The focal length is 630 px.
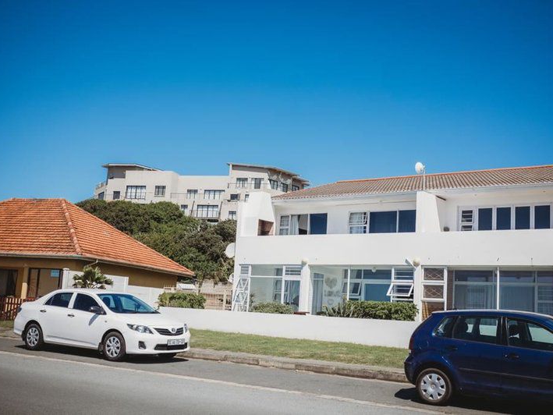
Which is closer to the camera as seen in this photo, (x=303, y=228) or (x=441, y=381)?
(x=441, y=381)

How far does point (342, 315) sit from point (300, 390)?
11.7 meters

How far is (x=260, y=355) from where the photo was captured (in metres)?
16.4

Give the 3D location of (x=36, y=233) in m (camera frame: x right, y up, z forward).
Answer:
(-10.74, -1.17, 27.84)

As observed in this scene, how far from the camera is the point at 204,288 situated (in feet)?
174

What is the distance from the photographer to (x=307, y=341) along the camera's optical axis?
20788 millimetres

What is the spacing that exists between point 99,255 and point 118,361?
12526 millimetres

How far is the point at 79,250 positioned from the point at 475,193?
1588 centimetres

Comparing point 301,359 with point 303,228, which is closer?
point 301,359

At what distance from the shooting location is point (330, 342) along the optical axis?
20.8 m

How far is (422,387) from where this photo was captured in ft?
34.5

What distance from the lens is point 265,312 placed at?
82.2 ft

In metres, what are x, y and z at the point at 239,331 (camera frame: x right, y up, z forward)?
(-1.37, -4.62, 23.42)

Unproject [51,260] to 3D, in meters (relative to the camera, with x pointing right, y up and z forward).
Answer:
(-9.39, -2.20, 26.05)

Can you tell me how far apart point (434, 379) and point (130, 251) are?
2202 centimetres

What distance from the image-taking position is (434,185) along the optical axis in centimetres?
2813

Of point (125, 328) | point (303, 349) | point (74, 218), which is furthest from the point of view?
point (74, 218)

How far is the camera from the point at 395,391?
1194 centimetres

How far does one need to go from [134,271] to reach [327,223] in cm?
937

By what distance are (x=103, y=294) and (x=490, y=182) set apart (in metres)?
16.4

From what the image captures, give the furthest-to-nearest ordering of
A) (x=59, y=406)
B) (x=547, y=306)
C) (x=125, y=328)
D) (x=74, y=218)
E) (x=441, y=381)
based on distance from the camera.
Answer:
(x=74, y=218)
(x=547, y=306)
(x=125, y=328)
(x=441, y=381)
(x=59, y=406)

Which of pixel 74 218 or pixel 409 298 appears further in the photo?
pixel 74 218

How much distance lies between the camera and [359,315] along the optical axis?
22.3 m
